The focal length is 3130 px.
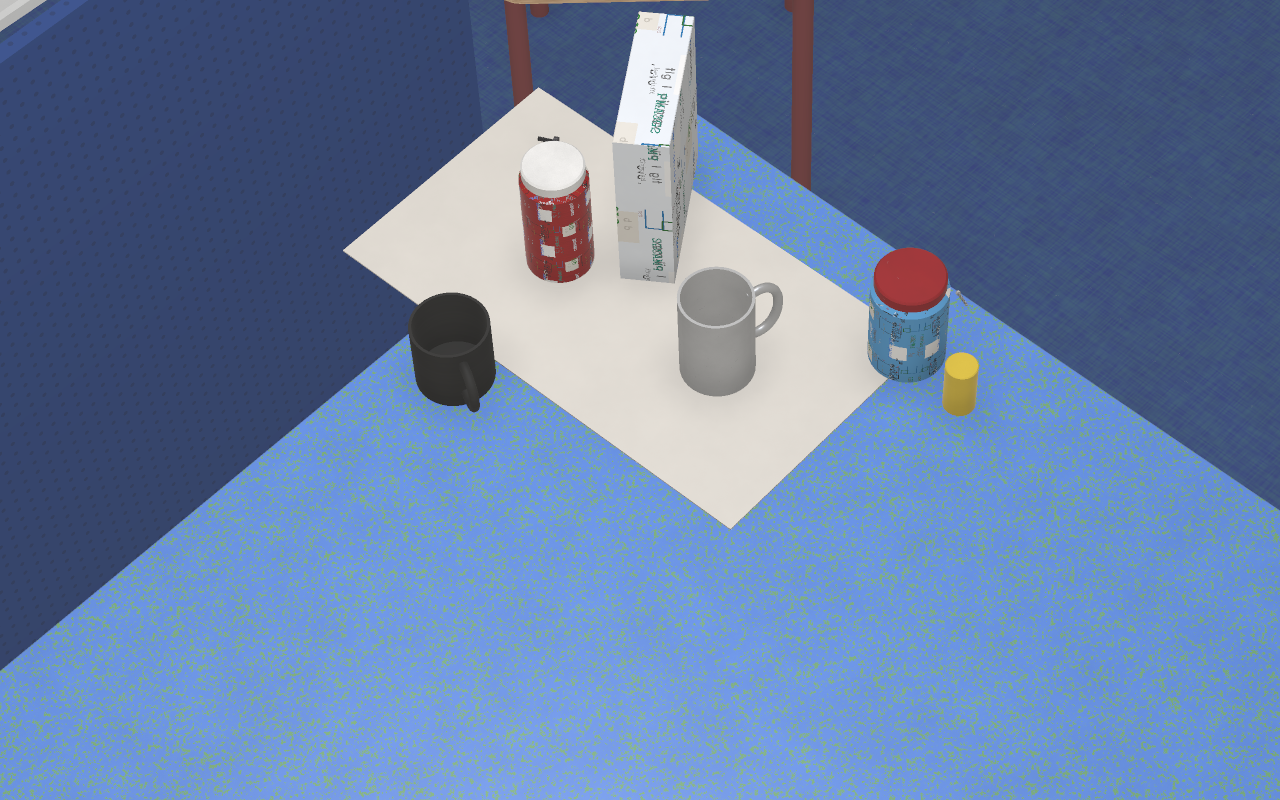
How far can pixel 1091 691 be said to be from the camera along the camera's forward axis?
2.88 metres

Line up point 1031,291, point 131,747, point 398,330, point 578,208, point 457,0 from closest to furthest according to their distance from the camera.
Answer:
1. point 131,747
2. point 578,208
3. point 457,0
4. point 398,330
5. point 1031,291

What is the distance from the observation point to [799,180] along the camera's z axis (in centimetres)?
439.7

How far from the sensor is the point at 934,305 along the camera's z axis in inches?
118.36

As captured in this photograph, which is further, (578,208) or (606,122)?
(606,122)

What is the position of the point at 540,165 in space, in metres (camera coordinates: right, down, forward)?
(-0.098, -0.231, 3.082)

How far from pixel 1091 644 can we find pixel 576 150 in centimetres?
69.9

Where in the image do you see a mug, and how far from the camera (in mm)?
[452,349], 3135 mm

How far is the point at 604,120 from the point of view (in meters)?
4.56

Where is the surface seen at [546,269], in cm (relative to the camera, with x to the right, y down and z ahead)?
(-9.4, -13.2, 316.4)

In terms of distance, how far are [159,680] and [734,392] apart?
2.063 feet

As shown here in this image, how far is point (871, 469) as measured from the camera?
303.8 cm

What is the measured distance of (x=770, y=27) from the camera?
4655 millimetres

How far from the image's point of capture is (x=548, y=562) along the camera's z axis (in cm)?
298.7

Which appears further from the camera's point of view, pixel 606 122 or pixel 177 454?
pixel 606 122

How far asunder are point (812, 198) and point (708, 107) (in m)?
1.34

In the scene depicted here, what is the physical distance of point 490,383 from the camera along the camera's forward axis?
310.5cm

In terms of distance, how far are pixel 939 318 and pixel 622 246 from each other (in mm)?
337
